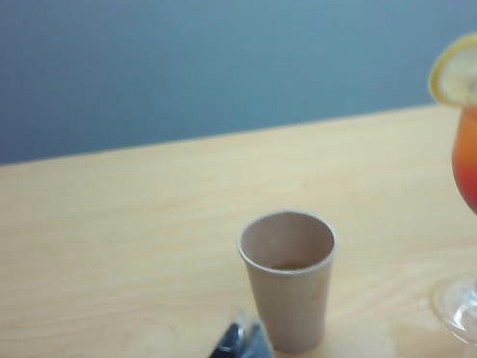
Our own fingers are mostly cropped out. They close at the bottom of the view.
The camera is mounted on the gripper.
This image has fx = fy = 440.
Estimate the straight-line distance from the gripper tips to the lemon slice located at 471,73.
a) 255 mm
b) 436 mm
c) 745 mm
a)
